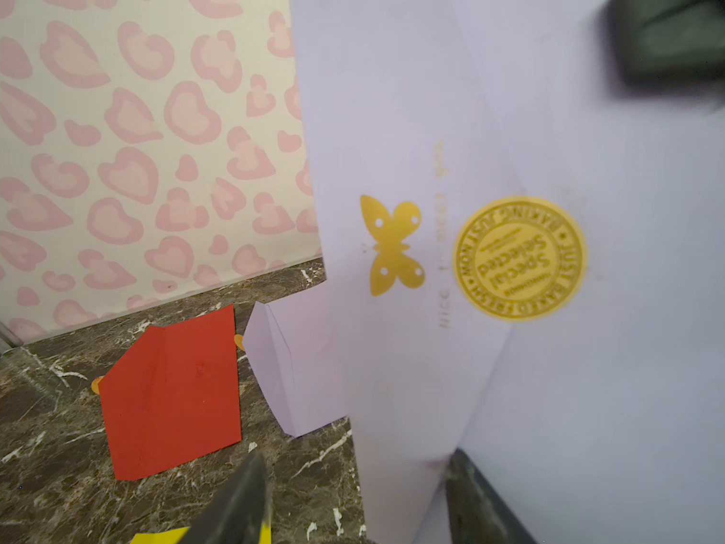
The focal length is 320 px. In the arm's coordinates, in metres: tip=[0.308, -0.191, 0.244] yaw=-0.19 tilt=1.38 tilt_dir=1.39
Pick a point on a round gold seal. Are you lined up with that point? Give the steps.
Round gold seal: at (519, 258)
Going straight down, the gripper lands at: (353, 467)
Offset right in the picture ≈ 0.039 m
Offset up in the picture ≈ 0.011 m
Picture right, in the arm's axes = (cos(yaw), sin(yaw)) = (cos(-0.19), sin(-0.19)) = (0.982, -0.189)
Picture up, in the arm's axes = (-sin(yaw), cos(yaw)) = (0.189, 0.982)
Move = offset right × picture right + offset up × picture up = 0.039 × (0.982, -0.189) + 0.011 × (0.189, 0.982) = (0.040, 0.003) m
New position = tip + move = (0.308, -0.191) + (0.040, 0.003) = (0.348, -0.188) m
Length of the move = √(0.040² + 0.003²) = 0.040 m
Lined up (within 0.02 m)? 0.040 ≥ 0.02, so no
